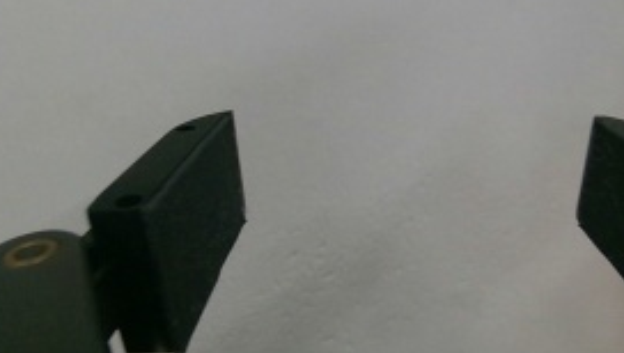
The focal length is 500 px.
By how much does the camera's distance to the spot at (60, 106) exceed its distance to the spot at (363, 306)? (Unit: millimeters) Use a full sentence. The camera's distance to the spot at (60, 106) is greater than its distance to the spot at (363, 306) by 42 mm.
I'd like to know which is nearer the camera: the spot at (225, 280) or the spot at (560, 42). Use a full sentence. When the spot at (225, 280) and the spot at (560, 42) are compared by distance to the camera, the closer is the spot at (225, 280).
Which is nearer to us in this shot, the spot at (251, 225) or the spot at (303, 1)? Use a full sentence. In the depth comparison of the spot at (251, 225) and the spot at (303, 1), the closer one is the spot at (251, 225).
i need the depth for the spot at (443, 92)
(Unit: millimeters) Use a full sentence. The camera is separated from the spot at (443, 92) by 175 mm.
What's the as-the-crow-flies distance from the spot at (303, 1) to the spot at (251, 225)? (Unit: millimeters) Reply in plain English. Straight-line distance, the spot at (303, 1) to the spot at (251, 225): 96 mm.
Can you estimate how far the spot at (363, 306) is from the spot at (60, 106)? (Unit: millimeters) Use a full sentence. Taking depth into account, the spot at (60, 106) and the spot at (363, 306) are 128 mm apart.
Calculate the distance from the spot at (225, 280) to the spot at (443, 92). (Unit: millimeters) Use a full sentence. The straight-line distance between the spot at (225, 280) and the spot at (443, 92) is 98 mm.
